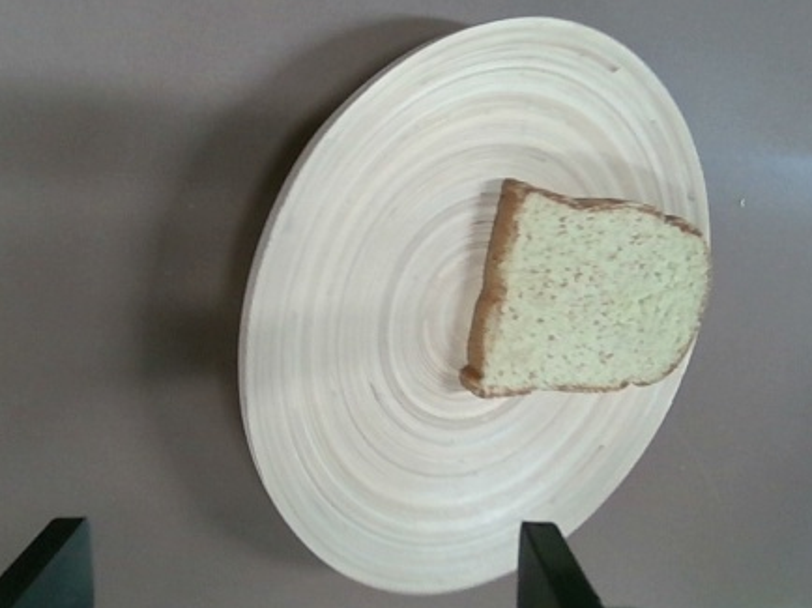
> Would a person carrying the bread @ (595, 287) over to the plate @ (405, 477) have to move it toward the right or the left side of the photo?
left
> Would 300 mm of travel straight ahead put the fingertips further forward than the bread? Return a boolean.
true
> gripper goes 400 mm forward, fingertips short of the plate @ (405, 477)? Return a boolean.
false
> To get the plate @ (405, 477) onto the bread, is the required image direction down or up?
up
